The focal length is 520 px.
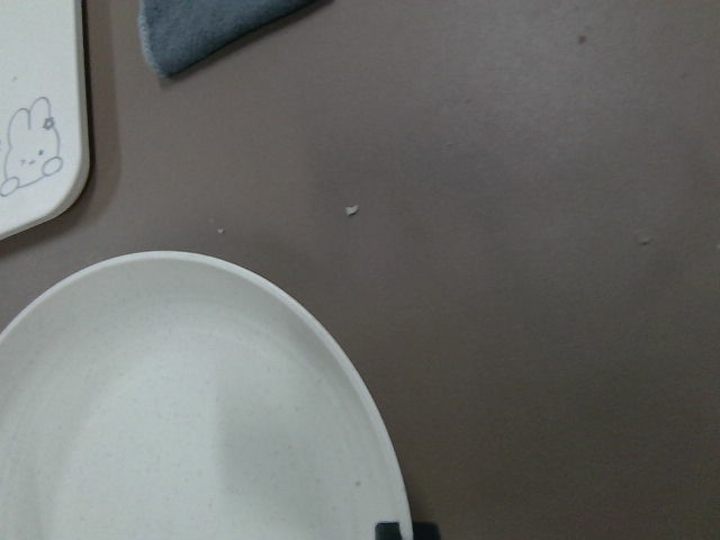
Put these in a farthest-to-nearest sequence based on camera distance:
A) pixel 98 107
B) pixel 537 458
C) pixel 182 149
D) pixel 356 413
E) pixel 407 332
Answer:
pixel 98 107 > pixel 182 149 > pixel 407 332 > pixel 537 458 > pixel 356 413

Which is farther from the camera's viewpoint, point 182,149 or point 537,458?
point 182,149

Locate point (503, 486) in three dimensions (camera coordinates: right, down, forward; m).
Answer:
(0.056, 0.087, 0.206)

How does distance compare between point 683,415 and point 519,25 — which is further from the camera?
point 519,25

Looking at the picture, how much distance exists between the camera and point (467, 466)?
213 mm

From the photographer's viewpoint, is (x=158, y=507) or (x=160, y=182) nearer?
(x=158, y=507)

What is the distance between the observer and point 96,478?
0.220 metres

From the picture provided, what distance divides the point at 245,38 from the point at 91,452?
0.231 metres

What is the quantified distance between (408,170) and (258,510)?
0.160 metres

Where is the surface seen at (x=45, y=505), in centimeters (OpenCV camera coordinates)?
(-13.4, 10.1, 21.9)

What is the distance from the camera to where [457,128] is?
242 mm

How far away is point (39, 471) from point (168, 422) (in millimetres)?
62

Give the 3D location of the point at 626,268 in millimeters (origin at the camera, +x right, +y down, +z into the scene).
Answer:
(104, 0, 204)

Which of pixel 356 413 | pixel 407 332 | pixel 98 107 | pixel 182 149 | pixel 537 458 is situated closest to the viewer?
pixel 356 413

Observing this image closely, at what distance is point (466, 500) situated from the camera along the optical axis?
21.0cm

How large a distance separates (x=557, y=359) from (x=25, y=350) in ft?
0.711

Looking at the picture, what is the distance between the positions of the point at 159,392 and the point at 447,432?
12.2 centimetres

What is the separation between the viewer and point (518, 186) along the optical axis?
0.226 metres

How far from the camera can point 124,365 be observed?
22.1cm

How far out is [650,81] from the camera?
214mm

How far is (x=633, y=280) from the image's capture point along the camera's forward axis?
20.3 centimetres

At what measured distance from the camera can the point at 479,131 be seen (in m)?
0.238

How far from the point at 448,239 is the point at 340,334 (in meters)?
0.067
